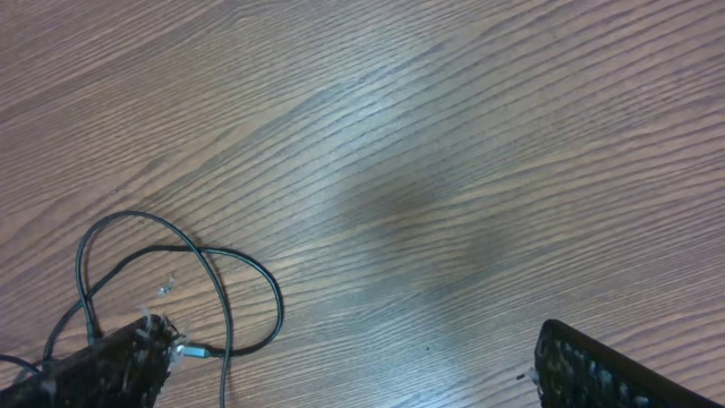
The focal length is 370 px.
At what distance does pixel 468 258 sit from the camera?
0.317 meters

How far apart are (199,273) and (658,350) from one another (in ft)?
1.344

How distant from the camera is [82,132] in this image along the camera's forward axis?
33.1 centimetres

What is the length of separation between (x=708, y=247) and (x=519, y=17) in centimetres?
24.6

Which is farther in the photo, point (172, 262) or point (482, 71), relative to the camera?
point (172, 262)

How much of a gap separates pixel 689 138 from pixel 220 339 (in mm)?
438

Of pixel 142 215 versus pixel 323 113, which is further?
pixel 142 215

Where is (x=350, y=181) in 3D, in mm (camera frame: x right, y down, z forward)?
(-8, -18, 318)

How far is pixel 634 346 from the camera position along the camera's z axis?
0.315 m

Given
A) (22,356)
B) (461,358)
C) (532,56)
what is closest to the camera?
(532,56)

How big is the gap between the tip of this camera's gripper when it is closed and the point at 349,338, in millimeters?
253

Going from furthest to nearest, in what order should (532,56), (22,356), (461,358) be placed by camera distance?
1. (22,356)
2. (461,358)
3. (532,56)

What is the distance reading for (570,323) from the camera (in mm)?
317

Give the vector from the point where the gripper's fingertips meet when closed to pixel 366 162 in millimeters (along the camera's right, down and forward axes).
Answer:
(6, -69, 221)

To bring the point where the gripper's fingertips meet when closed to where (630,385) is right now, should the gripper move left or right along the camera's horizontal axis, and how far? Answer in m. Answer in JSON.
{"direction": "right", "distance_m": 0.047}

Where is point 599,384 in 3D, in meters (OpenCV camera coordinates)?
(0.047, 0.036, 0.071)

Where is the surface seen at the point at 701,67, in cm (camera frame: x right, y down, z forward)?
(27.1, -10.7, 28.9)

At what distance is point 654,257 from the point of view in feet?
1.004

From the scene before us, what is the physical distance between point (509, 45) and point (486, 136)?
75mm

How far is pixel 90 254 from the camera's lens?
0.342 meters

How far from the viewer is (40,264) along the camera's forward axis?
1.137 feet

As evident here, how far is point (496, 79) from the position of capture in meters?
0.301

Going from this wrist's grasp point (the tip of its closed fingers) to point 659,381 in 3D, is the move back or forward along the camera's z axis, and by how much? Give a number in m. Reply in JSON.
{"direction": "back", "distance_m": 0.032}

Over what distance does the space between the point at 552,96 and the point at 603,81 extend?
4.2 cm

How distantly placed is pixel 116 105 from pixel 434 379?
377mm

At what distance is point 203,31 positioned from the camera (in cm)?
31.5
